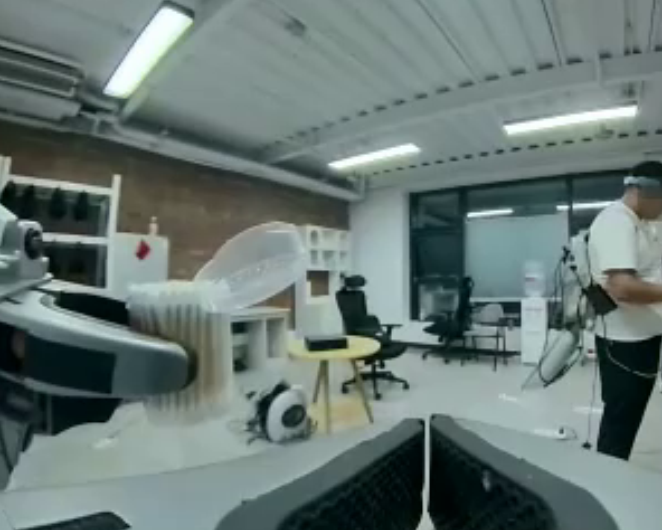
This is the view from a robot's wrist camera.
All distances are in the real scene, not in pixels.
The Euclidean distance from the point at (475,307) to the point at (323,30) measures 393 centimeters.
In this photo, of the point at (475,307) and the point at (399,16), the more distant one is the point at (475,307).
In this photo, of the point at (218,14) and the point at (323,30), the more distant one is the point at (323,30).
The point at (341,25) lies at roughly 213 centimeters from the camera.
From where the picture was taken, the point at (218,209) is about 429 centimeters away.
In this image, the depth of the point at (488,144) is roughly 394 centimeters.
A string stretched from the point at (399,16) to the point at (218,14) would measure 116 centimeters.
The estimated distance from the point at (488,144) to the point at (218,209) is 357 centimeters.
